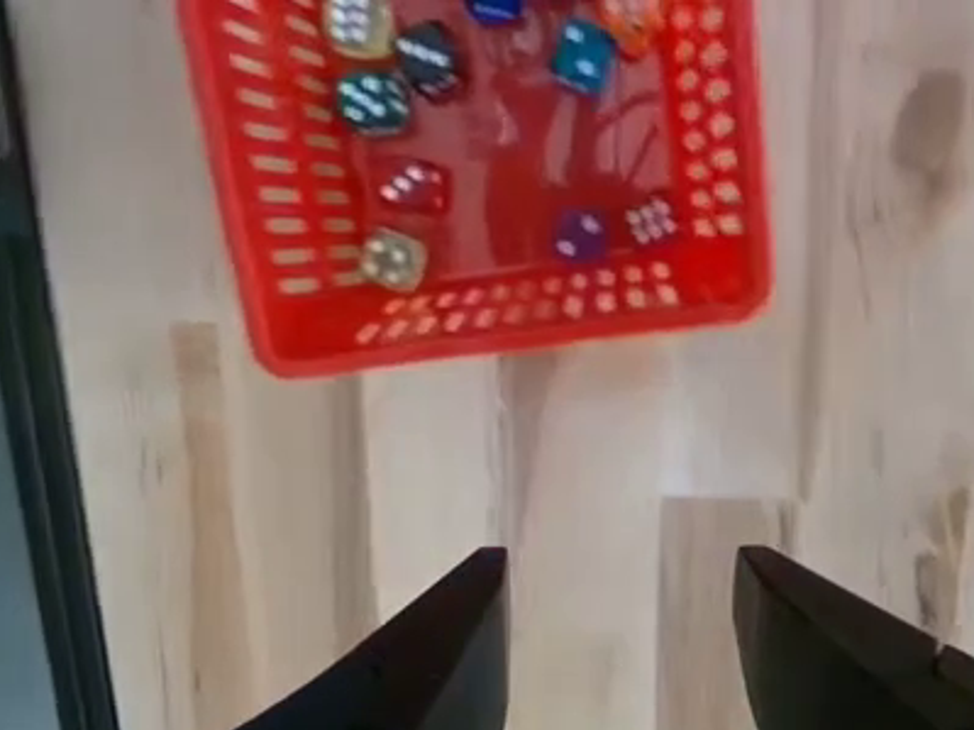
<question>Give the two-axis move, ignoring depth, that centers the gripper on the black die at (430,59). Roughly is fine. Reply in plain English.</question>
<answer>Shift it 43 millimetres left and 75 millimetres up.</answer>
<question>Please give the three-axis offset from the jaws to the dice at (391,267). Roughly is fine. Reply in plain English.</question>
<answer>Shift 55 millimetres left, 24 millimetres up and 118 millimetres forward.</answer>
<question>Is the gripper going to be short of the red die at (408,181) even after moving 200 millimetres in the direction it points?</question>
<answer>no</answer>
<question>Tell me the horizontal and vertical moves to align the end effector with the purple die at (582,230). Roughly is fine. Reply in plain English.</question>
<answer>You'd go 5 millimetres left and 34 millimetres up.</answer>
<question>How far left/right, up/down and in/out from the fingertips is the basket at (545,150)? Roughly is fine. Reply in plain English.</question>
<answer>To get to the basket at (545,150): 14 millimetres left, 53 millimetres up and 129 millimetres forward.</answer>
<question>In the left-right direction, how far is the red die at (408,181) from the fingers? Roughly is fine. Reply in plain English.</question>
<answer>Probably 50 millimetres left.</answer>
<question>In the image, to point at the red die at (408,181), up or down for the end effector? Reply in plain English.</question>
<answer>Shift up, then it points at the red die at (408,181).</answer>
